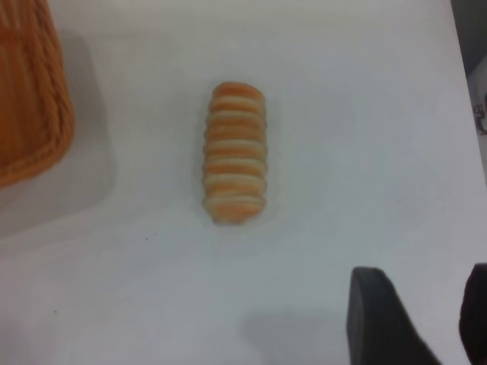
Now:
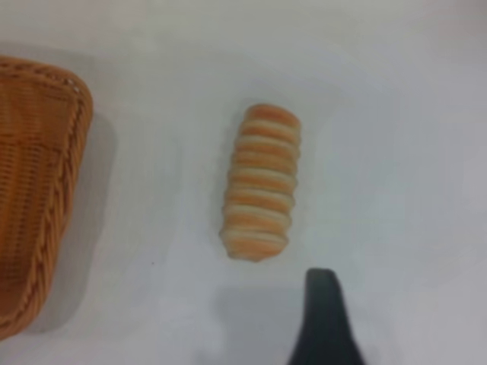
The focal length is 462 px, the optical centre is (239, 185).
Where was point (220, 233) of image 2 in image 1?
[202, 202]
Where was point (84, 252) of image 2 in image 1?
[81, 236]
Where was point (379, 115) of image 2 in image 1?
[335, 81]
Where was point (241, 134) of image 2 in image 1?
[211, 112]
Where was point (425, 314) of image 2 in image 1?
[399, 252]
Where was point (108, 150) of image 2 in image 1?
[91, 143]
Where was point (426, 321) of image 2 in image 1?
[400, 258]
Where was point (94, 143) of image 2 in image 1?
[78, 137]
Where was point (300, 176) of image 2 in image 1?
[271, 144]
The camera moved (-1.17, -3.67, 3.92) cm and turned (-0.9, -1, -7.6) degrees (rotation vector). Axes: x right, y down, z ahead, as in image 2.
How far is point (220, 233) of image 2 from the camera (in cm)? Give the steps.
In image 1: (202, 202)
Lens distortion: small
Corrected for the turn = (202, 202) rotated by (0.9, 1, 7.6) degrees = (209, 190)
Disparity in y = 190 − 233 = -43 px
Pixels from centre = 190 − 185 = 5 px
Depth = (focal length × move down − pixels from centre × move ahead) ÷ disparity = (462 × (-3.67) − 5 × 3.92) ÷ (-43) = (-1695.54 − 19.6) ÷ (-43) = -1715.14 ÷ (-43) = 39.9 cm
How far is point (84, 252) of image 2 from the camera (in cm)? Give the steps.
In image 1: (81, 236)
Lens distortion: small
Corrected for the turn = (81, 236) rotated by (0.9, 1, 7.6) degrees = (85, 208)
Disparity in y = 208 − 252 = -44 px
Pixels from centre = 208 − 185 = 23 px
Depth = (focal length × move down − pixels from centre × move ahead) ÷ disparity = (462 × (-3.67) − 23 × 3.92) ÷ (-44) = (-1695.54 − 90.16) ÷ (-44) = -1785.7 ÷ (-44) = 40.6 cm
